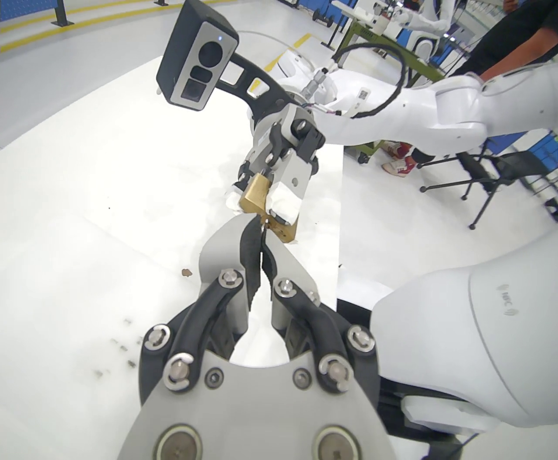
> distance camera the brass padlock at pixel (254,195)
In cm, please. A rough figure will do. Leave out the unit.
13
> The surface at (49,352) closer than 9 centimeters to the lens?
Nope
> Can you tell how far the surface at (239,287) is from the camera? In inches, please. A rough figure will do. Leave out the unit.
3
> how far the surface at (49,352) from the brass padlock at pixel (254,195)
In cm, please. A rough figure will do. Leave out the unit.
27
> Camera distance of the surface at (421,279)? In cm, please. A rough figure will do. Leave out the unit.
35
